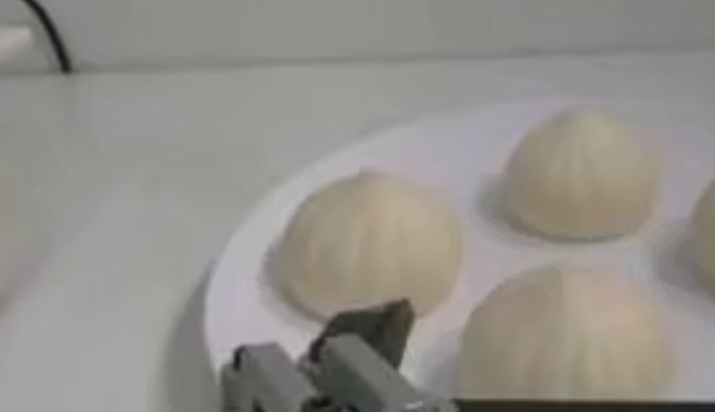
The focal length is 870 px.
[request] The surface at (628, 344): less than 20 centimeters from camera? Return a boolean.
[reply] False
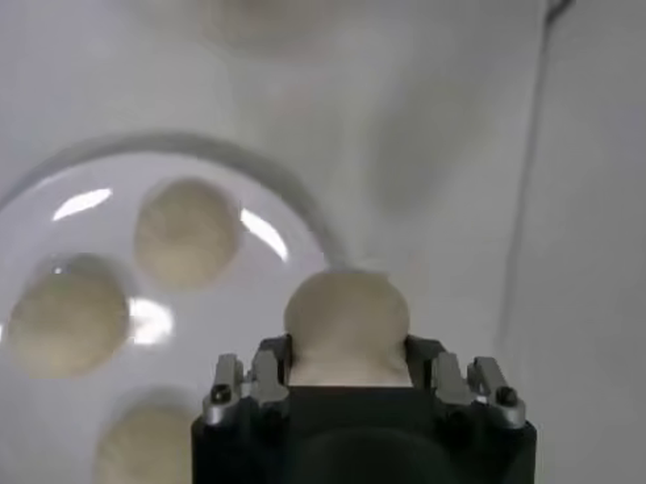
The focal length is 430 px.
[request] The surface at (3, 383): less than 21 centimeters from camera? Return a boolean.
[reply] False
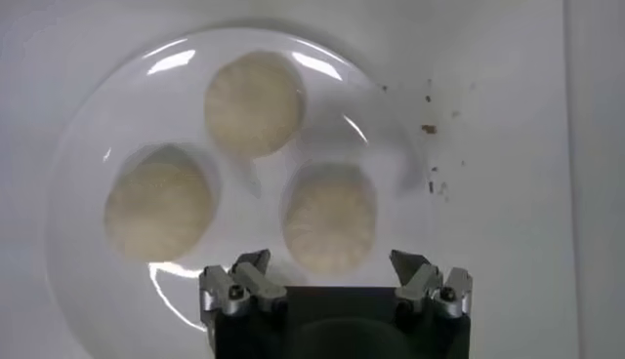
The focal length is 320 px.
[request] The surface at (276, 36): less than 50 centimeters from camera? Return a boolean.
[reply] True
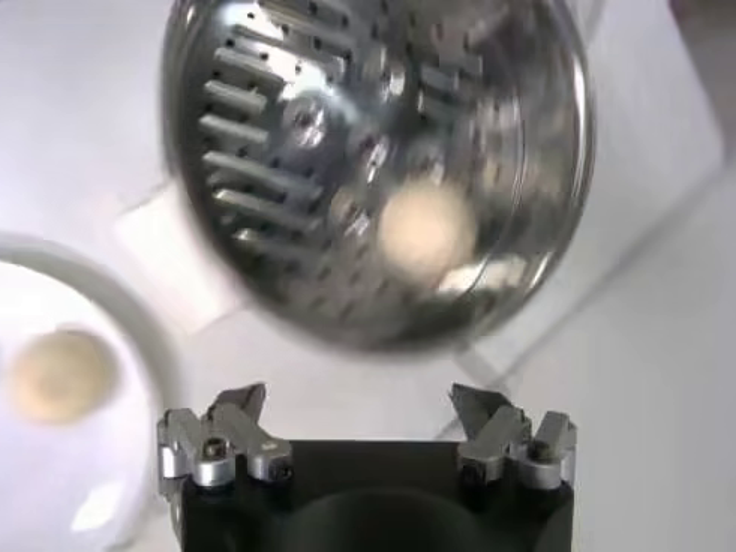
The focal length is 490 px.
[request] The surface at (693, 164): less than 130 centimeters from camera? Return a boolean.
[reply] True
